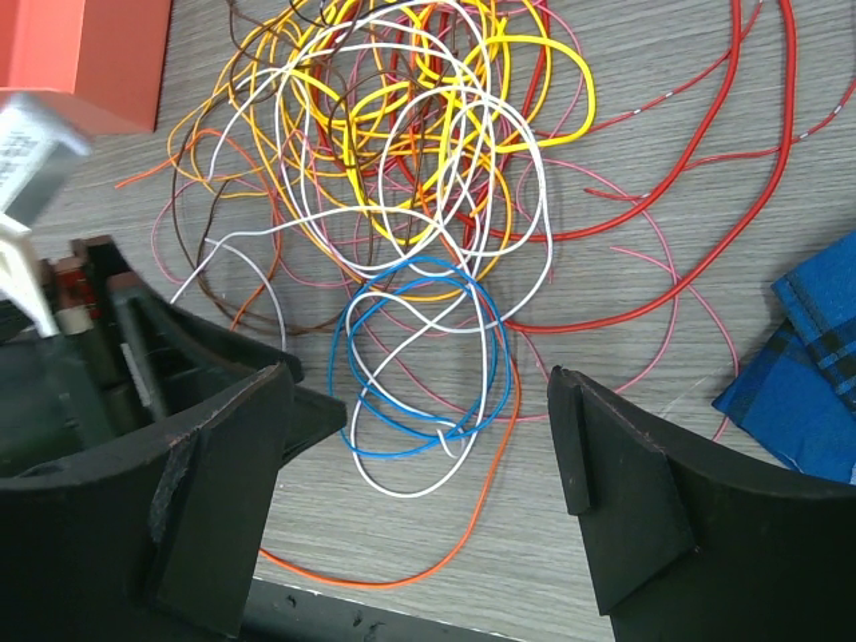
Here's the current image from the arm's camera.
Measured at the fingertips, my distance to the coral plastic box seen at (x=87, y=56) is 319 mm.
